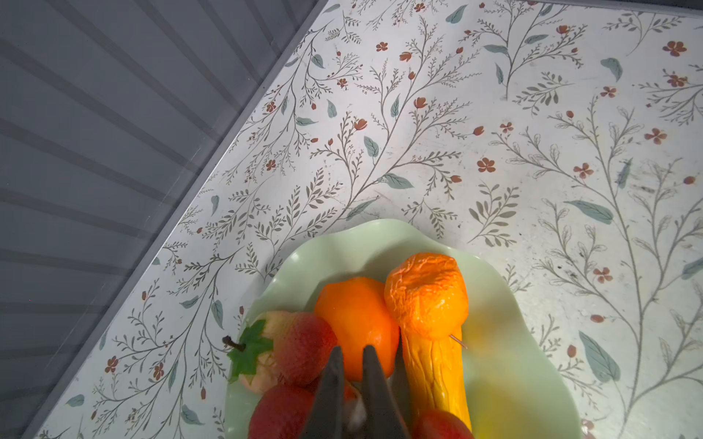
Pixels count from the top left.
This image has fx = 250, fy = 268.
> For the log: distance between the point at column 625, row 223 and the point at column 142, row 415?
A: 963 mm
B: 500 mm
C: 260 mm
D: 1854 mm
B
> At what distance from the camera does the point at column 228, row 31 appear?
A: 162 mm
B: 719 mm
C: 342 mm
C
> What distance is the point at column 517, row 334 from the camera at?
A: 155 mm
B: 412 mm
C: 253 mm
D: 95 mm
A
